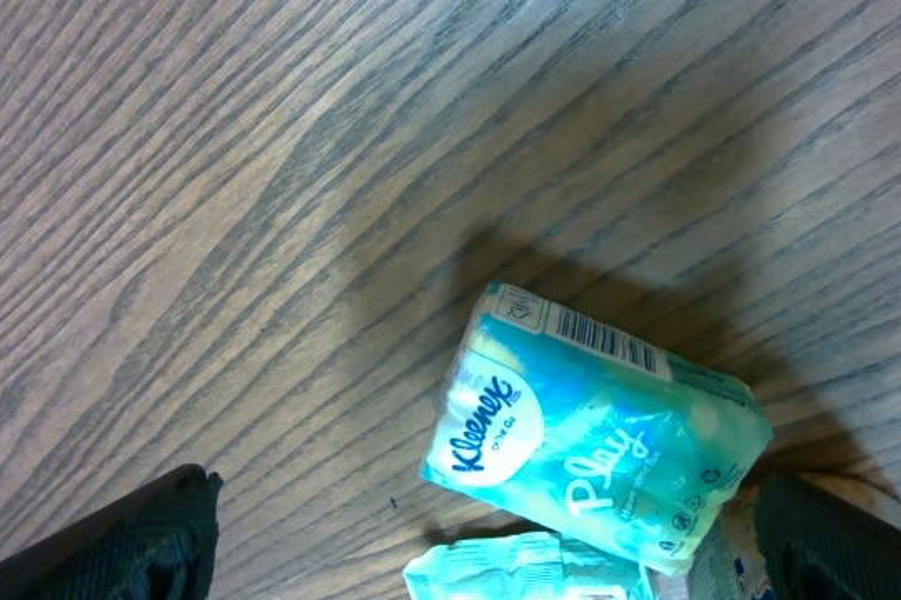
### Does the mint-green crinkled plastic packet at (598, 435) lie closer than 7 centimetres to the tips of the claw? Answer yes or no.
yes

